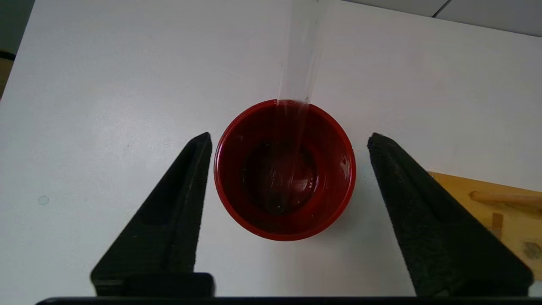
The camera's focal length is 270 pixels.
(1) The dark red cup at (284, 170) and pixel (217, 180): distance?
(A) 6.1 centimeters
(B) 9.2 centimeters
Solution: B
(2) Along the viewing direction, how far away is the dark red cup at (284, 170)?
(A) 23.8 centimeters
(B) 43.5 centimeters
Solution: A
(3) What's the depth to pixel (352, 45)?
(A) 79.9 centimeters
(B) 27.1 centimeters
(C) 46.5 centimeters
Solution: B
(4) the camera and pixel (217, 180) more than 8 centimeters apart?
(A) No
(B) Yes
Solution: B
